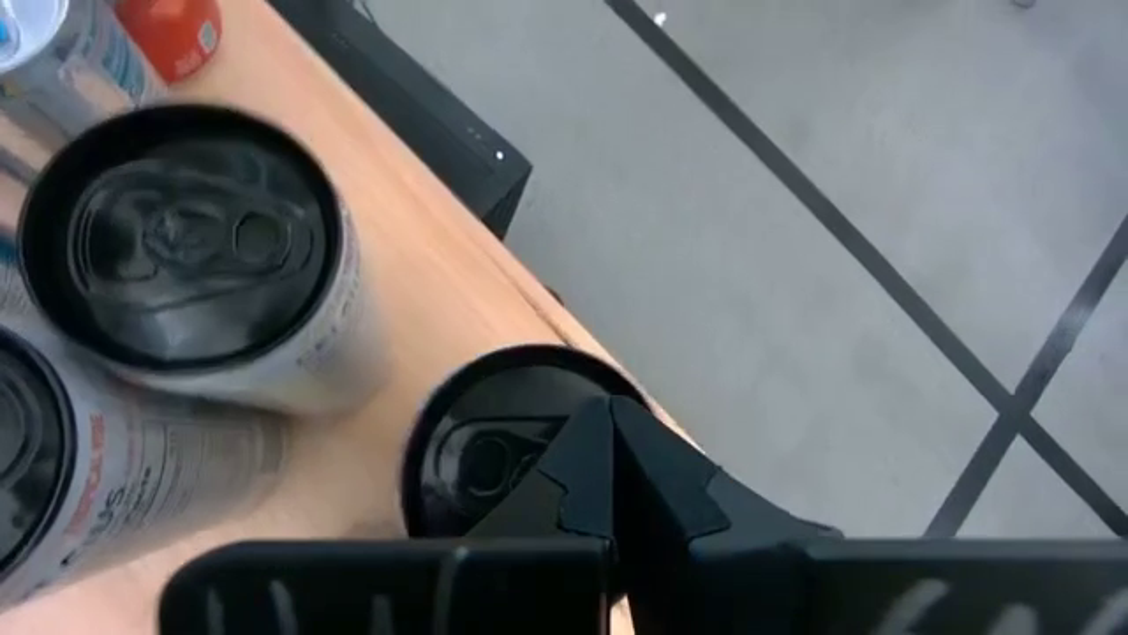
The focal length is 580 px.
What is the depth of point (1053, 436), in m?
1.565
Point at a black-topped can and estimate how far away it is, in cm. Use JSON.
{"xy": [189, 249], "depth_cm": 10.9}
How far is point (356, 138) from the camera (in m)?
0.279
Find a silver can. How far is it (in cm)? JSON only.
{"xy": [131, 461], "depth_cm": 11.0}
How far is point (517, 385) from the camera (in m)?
0.116
